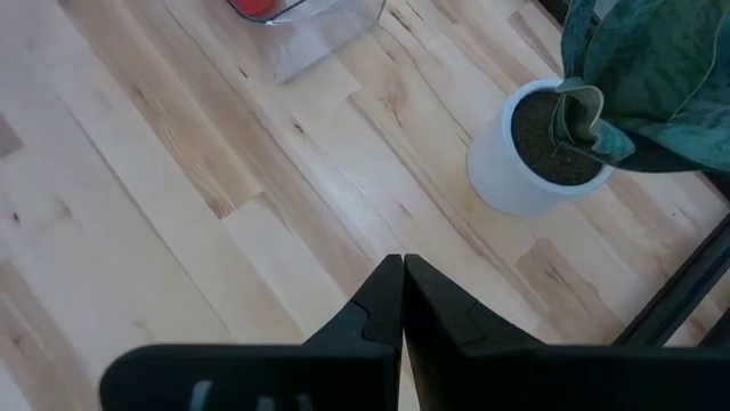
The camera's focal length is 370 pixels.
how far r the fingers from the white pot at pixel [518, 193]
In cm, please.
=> ~21.8 cm
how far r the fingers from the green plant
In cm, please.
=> ~17.8 cm
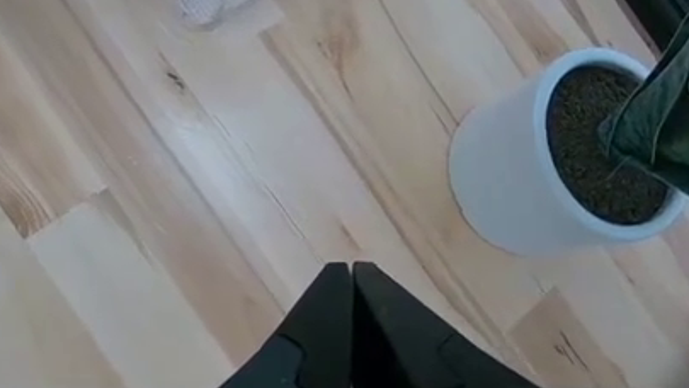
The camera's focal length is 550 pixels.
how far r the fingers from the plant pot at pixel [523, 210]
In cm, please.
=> ~19.3 cm
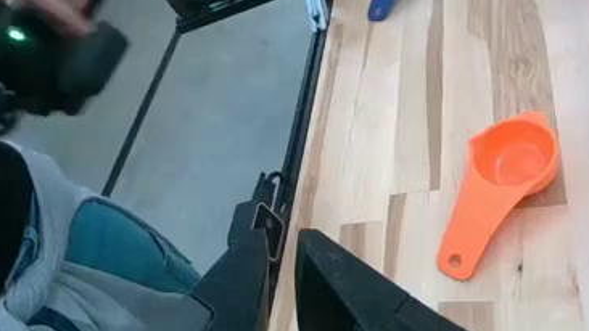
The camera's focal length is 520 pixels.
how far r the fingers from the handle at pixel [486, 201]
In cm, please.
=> ~32.6 cm
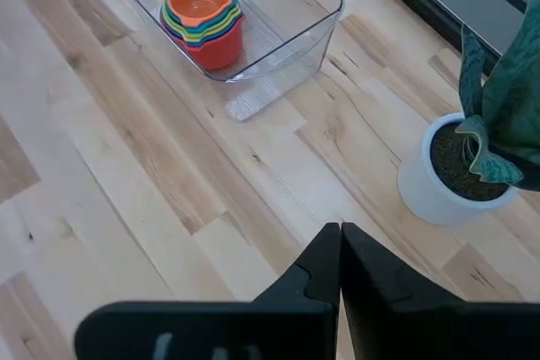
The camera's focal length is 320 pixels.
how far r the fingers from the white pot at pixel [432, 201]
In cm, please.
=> ~22.2 cm
